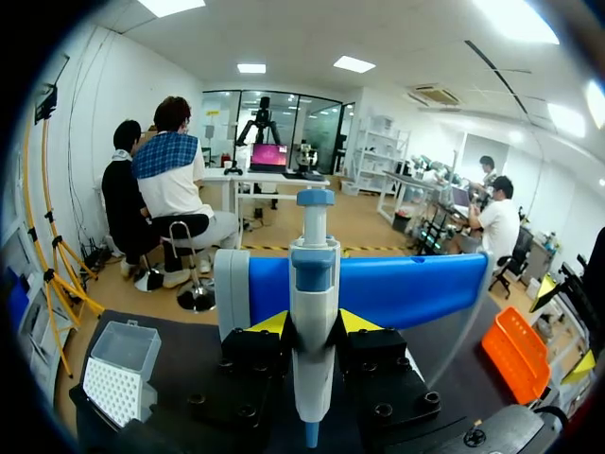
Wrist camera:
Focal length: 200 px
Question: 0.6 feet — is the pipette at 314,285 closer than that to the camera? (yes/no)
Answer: yes

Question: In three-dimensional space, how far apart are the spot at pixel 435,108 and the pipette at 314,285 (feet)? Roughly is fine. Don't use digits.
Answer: seventeen feet

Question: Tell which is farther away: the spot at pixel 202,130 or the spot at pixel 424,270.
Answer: the spot at pixel 202,130

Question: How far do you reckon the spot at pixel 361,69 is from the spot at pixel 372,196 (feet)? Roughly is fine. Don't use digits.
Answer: nine feet

